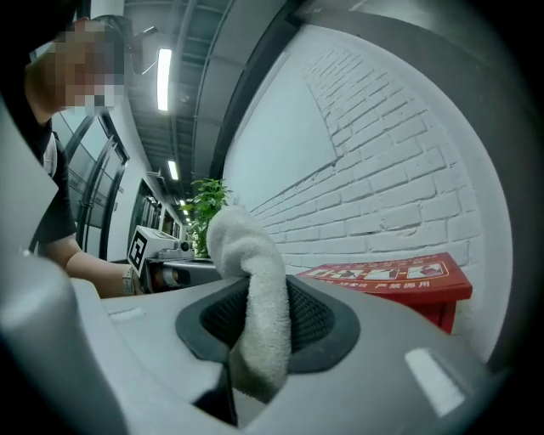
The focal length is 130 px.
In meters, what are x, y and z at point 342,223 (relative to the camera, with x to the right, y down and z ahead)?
(0.294, 0.043, 0.484)

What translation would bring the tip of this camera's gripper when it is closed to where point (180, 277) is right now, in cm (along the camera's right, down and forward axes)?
(-11.2, 3.3, 3.1)

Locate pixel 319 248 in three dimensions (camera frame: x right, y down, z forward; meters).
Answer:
(0.226, 0.169, 0.569)

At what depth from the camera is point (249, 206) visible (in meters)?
1.344

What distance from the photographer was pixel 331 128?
547 millimetres

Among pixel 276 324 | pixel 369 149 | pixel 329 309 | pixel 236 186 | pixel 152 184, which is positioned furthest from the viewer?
pixel 152 184

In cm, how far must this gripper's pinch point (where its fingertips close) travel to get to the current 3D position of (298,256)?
61.9

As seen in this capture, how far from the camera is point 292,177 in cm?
78.8

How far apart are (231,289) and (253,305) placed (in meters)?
0.022

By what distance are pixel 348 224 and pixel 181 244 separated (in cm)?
53.7

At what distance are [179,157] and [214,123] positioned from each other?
171.5cm

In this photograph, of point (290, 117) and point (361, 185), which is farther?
point (290, 117)

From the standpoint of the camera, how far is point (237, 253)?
99 mm

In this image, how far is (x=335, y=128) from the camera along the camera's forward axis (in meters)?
0.526

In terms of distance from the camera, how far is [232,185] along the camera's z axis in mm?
2084

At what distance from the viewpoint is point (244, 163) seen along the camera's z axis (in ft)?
5.568

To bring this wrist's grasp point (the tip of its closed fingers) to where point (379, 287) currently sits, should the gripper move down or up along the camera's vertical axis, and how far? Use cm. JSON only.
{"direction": "down", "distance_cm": 6.8}

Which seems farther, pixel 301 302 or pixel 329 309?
pixel 301 302

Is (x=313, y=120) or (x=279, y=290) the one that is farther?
(x=313, y=120)

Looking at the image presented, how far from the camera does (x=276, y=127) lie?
1.038 meters

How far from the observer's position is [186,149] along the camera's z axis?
3.091 meters

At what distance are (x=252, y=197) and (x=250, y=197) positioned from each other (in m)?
0.045

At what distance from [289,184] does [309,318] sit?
0.789 metres

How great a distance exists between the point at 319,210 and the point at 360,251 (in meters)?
0.262

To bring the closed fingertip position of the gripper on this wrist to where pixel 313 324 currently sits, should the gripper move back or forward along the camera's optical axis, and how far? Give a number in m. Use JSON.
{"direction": "back", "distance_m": 0.047}

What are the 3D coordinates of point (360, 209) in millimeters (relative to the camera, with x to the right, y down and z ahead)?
(334, -11, 421)

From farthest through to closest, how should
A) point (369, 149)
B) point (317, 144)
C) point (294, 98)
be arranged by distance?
point (294, 98), point (317, 144), point (369, 149)
